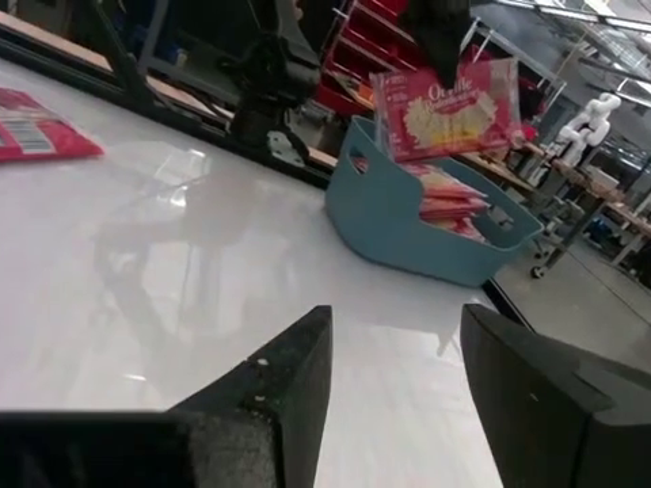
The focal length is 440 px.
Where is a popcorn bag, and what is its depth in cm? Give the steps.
Position in the image: (437, 122)
Edge pixels: (378, 119), (516, 102)
Apparent size = √((516 − 378)² + (119 − 102)²) = 139 px
True size ≈ 16.8 cm
Depth = focal length × true size / apparent size = 440 × 16.8 / 139 = 53.2 cm
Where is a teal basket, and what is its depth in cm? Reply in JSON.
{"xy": [373, 197], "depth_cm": 48.1}
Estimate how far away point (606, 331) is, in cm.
372.7
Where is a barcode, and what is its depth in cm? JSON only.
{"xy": [23, 130], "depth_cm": 35.4}
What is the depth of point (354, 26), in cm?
359.7
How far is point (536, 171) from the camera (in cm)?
372.3
